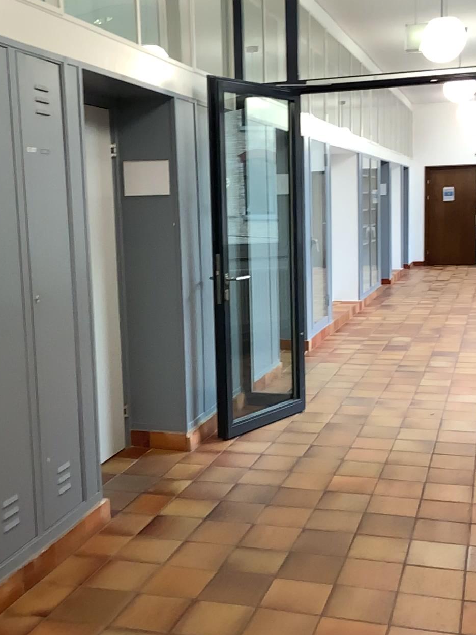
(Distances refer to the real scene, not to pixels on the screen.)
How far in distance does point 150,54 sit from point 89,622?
9.43ft

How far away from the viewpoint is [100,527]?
384 centimetres

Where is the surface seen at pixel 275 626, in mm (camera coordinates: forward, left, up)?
(2928, -136, -1103)

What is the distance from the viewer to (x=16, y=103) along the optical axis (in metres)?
3.20

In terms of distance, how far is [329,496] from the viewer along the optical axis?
164 inches

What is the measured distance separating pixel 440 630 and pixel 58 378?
1860mm

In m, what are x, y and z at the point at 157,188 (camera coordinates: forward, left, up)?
(4.91, 0.49, 0.79)

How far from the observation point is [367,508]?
3.99 metres

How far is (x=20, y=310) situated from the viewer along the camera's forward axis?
3.26m

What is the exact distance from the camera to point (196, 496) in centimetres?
422

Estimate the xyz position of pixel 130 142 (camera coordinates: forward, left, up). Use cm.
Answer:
(478, 63, 104)

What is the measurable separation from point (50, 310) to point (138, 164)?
162cm

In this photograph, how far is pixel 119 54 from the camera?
3.96m

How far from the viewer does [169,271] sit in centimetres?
496

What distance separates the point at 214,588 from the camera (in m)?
3.22
